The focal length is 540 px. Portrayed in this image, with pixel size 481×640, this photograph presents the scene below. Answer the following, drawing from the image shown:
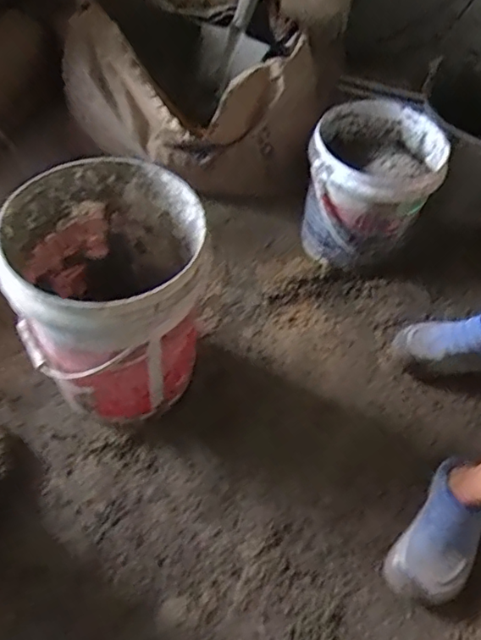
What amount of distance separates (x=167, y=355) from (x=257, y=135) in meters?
0.55

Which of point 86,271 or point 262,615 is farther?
point 86,271

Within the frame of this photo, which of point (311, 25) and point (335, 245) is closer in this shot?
point (335, 245)

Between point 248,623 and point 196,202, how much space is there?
62.9 centimetres

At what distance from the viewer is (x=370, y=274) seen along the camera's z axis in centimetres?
122.4

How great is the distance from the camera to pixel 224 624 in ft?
2.49

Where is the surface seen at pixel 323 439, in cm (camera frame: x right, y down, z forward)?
(15.1, 21.8, 97.0)

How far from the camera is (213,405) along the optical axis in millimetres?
995

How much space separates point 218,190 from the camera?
49.80 inches

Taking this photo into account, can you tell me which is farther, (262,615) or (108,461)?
(108,461)

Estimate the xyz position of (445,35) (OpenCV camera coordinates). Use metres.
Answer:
(0.553, -0.760, 1.587)

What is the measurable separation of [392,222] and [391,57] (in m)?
0.65

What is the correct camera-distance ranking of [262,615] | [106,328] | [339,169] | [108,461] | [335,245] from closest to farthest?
[106,328]
[262,615]
[108,461]
[339,169]
[335,245]

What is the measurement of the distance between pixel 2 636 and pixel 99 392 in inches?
14.97

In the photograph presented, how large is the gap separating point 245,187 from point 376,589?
91.7 cm

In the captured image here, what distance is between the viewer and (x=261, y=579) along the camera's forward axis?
2.635ft

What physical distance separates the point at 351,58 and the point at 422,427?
0.96 m

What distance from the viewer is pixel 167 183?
855 mm

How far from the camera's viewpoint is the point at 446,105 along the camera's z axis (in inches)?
65.59

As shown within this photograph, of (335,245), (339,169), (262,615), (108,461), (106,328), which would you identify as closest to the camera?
(106,328)

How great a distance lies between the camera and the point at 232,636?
0.75 meters

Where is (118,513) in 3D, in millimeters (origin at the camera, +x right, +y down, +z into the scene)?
(-200, 318, 853)

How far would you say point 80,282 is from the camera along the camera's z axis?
3.178ft
